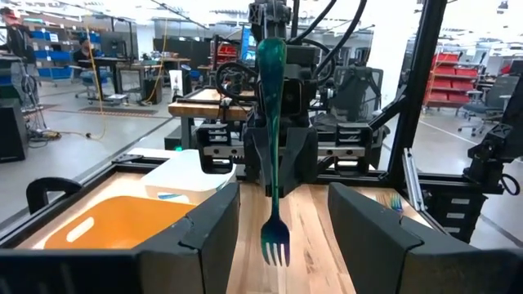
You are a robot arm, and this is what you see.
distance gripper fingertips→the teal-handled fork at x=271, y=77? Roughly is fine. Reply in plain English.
The fingertips are 11cm from the teal-handled fork at x=271, y=77.
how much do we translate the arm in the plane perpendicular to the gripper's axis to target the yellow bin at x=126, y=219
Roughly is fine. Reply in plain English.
Go 23cm to the left and 20cm down.
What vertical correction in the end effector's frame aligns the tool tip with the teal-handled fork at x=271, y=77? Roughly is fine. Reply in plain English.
The up/down move of the end effector in its own frame that lines it up with the teal-handled fork at x=271, y=77 is 4cm up.
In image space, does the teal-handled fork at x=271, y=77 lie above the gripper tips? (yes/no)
Yes.
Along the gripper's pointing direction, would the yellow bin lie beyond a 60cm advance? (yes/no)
no
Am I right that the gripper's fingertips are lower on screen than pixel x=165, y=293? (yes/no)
No.
